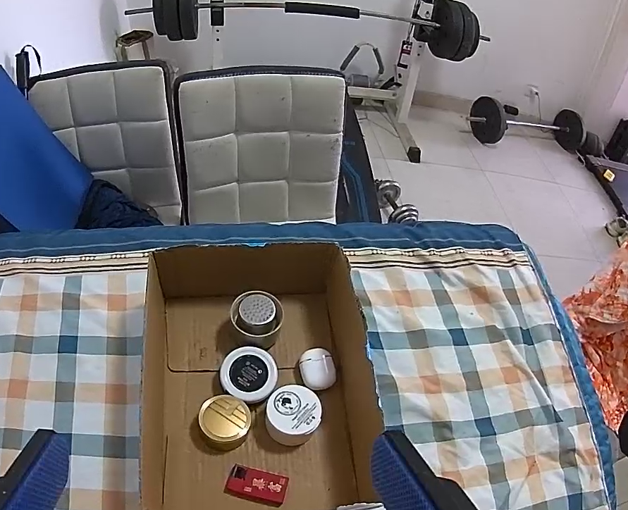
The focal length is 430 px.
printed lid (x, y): (292, 414)
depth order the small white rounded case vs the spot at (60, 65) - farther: The spot at (60, 65)
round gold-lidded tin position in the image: (225, 421)
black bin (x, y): Not found
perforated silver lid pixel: (255, 319)
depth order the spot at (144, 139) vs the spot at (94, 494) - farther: The spot at (144, 139)
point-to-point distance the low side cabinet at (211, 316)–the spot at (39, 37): Can't see any low side cabinet
